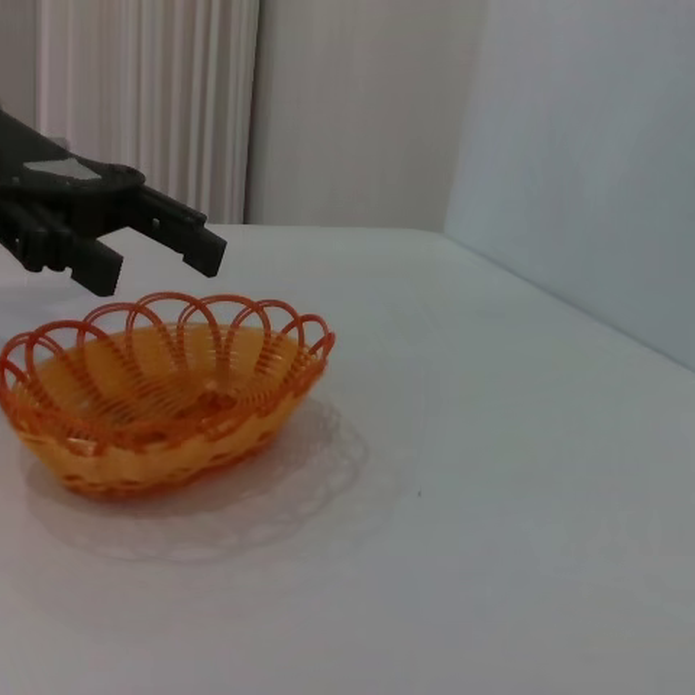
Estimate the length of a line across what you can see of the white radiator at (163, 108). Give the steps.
Physical size ≈ 49.2 cm
Edges: (38, 105), (249, 111)
Size in the image = √((249 − 38)² + (111 − 105)²) = 211 px
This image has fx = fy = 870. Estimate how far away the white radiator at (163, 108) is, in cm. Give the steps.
Distance = focal length × physical size ÷ size in the image = 870 × 49.2 ÷ 211 = 202.9 cm
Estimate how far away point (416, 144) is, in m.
1.384
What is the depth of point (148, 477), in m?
0.358
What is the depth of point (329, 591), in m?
0.331
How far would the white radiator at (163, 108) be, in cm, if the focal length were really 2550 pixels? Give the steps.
Distance = focal length × physical size ÷ size in the image = 2550 × 49.2 ÷ 211 = 594.6 cm
